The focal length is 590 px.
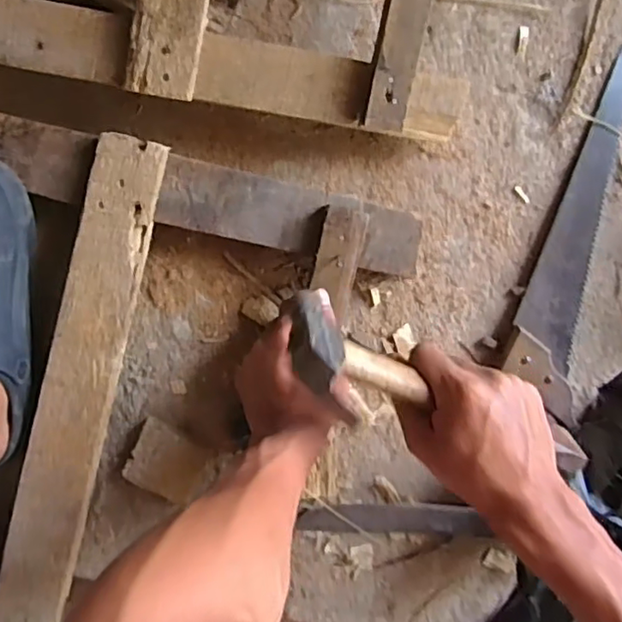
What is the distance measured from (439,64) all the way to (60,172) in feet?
1.20

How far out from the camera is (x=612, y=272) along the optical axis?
1.965 feet

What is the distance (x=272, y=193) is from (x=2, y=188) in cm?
22.2

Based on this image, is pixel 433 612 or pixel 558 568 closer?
pixel 558 568

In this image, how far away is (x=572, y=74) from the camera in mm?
555

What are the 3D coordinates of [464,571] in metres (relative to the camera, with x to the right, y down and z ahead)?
(0.139, 0.235, 0.637)

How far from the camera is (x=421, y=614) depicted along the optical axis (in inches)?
25.37

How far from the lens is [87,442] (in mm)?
501

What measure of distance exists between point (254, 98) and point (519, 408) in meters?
0.30

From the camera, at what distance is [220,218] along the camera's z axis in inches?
19.61

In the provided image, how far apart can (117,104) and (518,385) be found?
1.311ft

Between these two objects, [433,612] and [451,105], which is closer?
[451,105]

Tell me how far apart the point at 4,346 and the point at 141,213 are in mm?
150

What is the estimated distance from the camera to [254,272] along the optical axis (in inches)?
21.56

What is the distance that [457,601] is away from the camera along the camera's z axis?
646 millimetres

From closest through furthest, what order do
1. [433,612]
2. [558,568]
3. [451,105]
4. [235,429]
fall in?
[558,568]
[451,105]
[235,429]
[433,612]

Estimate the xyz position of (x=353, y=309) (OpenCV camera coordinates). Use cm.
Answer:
(3.6, -0.9, 57.8)

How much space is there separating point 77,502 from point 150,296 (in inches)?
7.15

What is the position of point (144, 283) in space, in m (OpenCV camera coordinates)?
(-0.160, -0.031, 0.540)

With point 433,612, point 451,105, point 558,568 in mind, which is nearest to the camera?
point 558,568

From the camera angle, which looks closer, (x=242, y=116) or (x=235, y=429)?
(x=242, y=116)

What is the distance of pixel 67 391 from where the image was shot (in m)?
0.49

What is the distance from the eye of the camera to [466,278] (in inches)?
23.08
